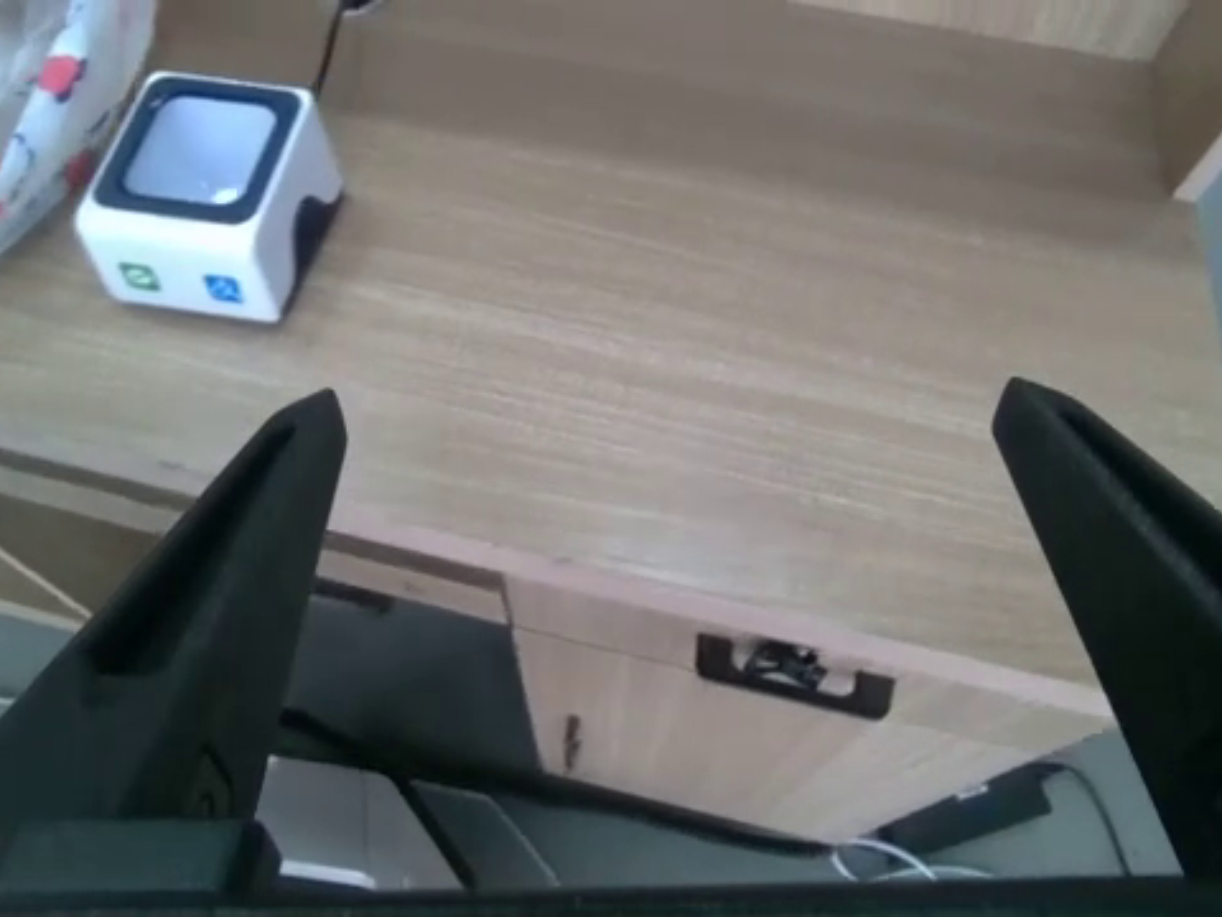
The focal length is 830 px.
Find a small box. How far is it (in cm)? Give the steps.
Location: (215, 192)
Edges: (193, 310), (226, 80)
Size in pixels = sqrt((226 - 193)^2 + (310 - 80)^2) = 232 px
True size: about 12.4 cm
Distance from the camera = focal length * true size / size in pixels = 830 * 12.4 / 232 = 44.4 cm
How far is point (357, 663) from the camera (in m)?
1.056
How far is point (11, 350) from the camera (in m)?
0.430
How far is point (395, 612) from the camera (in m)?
1.095
